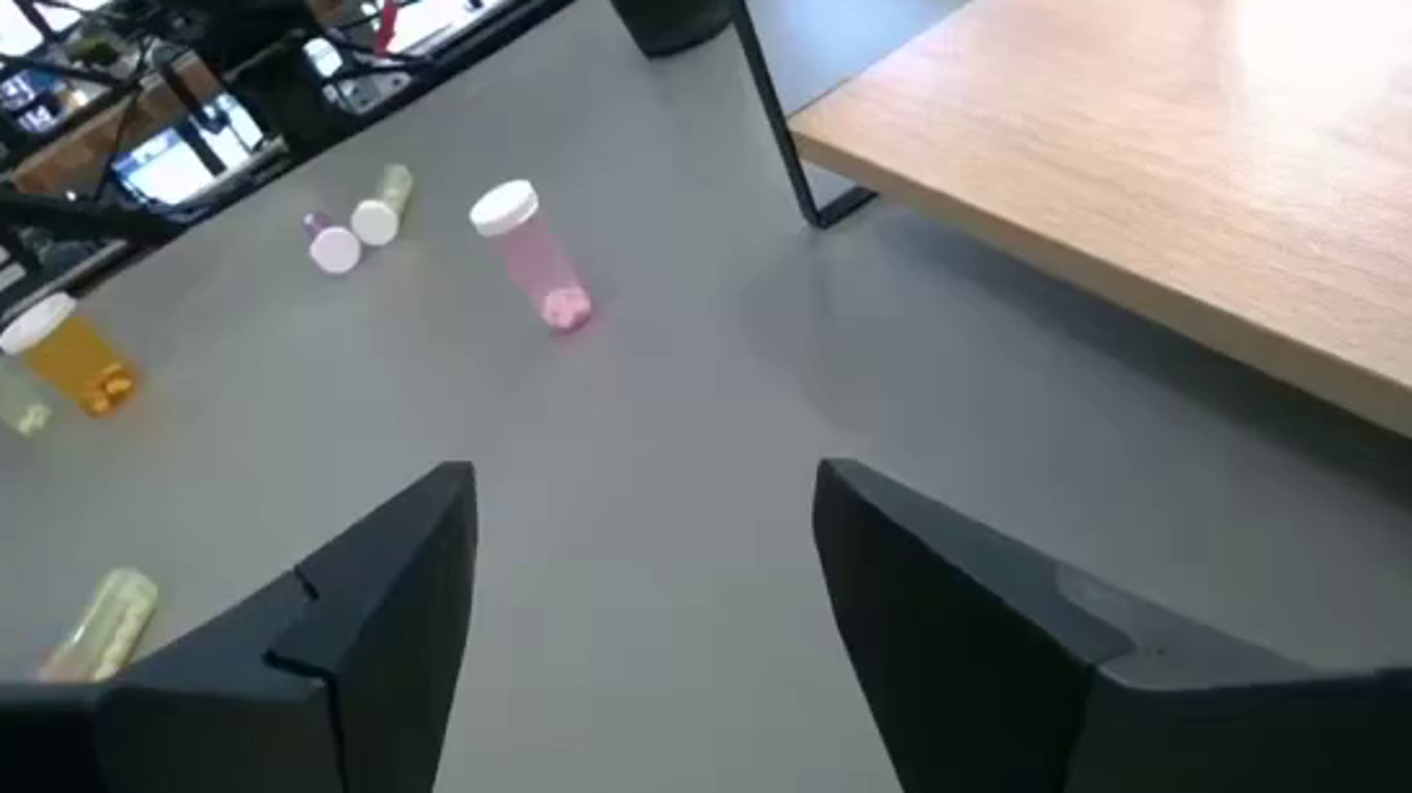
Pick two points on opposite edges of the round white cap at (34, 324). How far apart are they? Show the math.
Real span ≈ 4.8 cm
Opposite edges: (2, 349), (70, 298)
Apparent span = √((70 - 2)² + (349 - 298)²) = 85 px
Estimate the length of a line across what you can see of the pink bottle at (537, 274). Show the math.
Real span ≈ 6.6 cm
Opposite edges: (494, 188), (566, 331)
Apparent span = √((566 - 494)² + (331 - 188)²) = 160 px
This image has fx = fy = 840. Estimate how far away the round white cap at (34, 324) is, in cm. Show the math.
Depth = focal length · real span / apparent span = 840 · 4.8 / 85 = 47.4 cm
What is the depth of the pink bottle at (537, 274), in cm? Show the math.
Depth = focal length · real span / apparent span = 840 · 6.6 / 160 = 34.6 cm
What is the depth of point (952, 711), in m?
0.077
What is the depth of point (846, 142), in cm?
28.3
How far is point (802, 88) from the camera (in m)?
0.422
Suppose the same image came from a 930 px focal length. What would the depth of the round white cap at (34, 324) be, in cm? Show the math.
Depth = focal length · real span / apparent span = 930 · 4.8 / 85 = 52.5 cm
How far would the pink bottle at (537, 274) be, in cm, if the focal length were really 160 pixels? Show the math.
Depth = focal length · real span / apparent span = 160 · 6.6 / 160 = 6.6 cm
